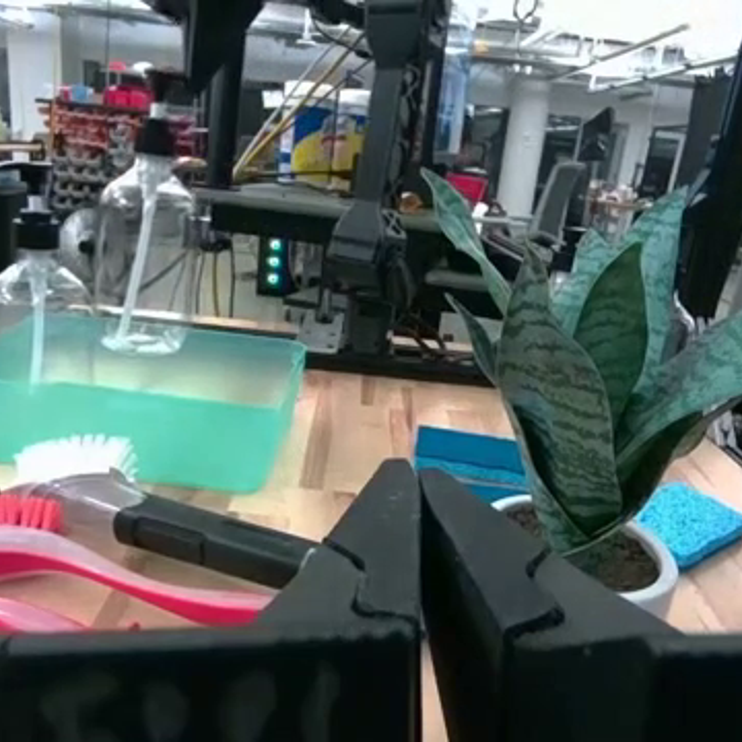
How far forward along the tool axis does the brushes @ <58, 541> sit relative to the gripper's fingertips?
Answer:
8.2 in
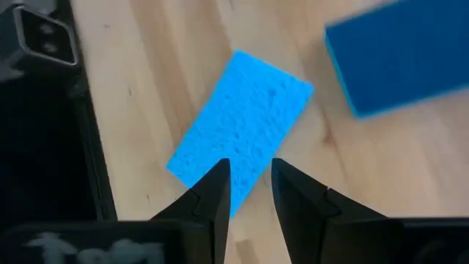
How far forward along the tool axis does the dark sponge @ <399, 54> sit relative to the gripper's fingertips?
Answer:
2.2 in
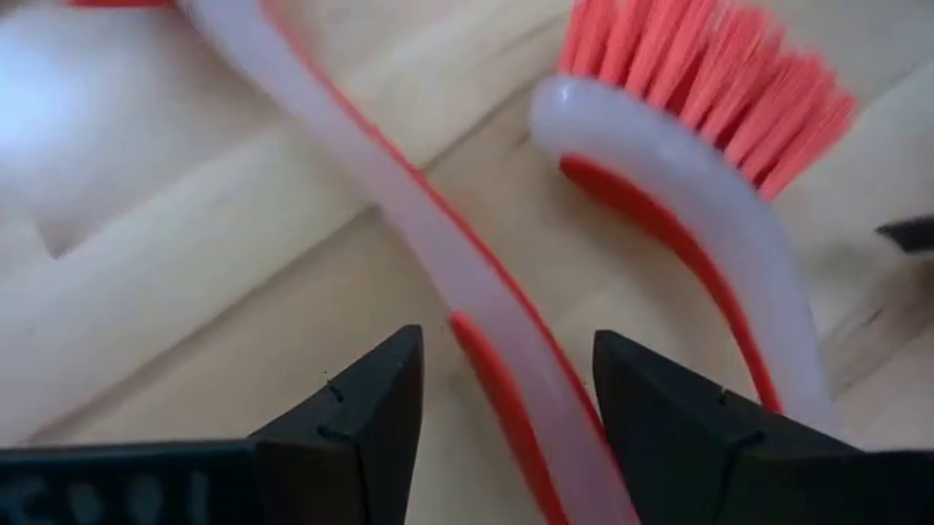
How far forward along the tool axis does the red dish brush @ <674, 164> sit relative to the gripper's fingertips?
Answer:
0.5 in
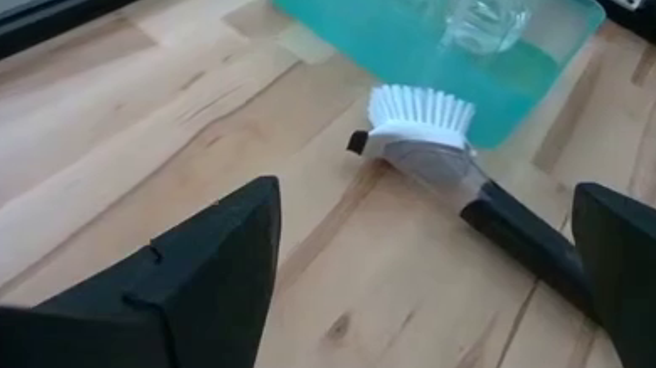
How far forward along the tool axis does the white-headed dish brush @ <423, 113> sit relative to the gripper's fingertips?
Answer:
10.2 in
